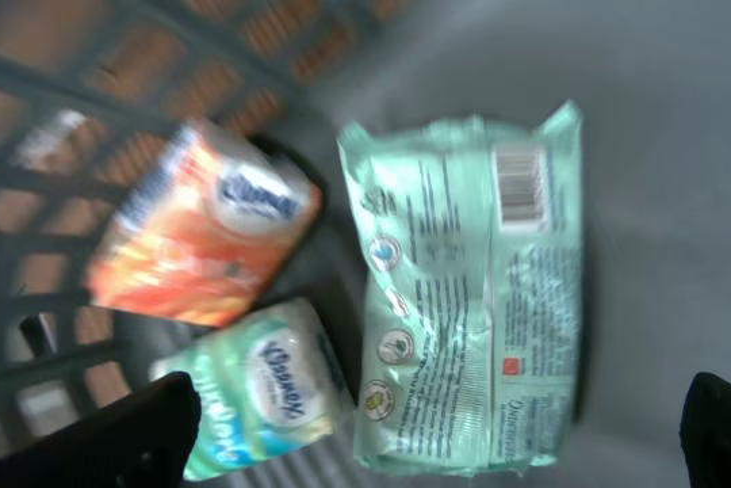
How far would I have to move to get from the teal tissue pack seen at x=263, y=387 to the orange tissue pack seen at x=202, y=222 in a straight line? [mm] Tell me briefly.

Around 63 millimeters.

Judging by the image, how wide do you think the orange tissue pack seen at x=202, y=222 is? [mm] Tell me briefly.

Around 57 millimeters, I'd say.

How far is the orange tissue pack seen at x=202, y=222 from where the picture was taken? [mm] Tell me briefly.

Its depth is about 147 millimeters.

